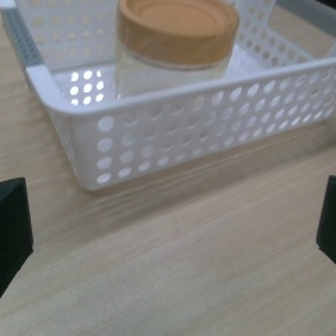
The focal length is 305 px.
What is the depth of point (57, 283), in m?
0.160
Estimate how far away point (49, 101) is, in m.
0.139
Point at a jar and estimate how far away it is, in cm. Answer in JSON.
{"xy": [177, 48], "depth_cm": 17.4}
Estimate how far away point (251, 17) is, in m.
0.331
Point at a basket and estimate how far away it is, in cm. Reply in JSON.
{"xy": [212, 133], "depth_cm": 20.5}
